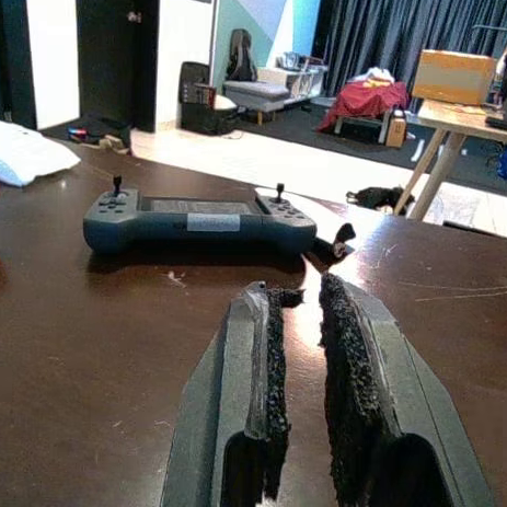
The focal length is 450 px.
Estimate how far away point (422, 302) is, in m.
0.387
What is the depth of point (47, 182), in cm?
54.0
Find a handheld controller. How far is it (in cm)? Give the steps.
Location: (122, 219)
Edges: (85, 215), (304, 215)
Apparent size = 304 - 85 = 219 px
Real size ≈ 19.7 cm
Distance from the camera = focal length × real size / apparent size = 450 × 19.7 / 219 = 40.5 cm
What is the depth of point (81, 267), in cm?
37.6
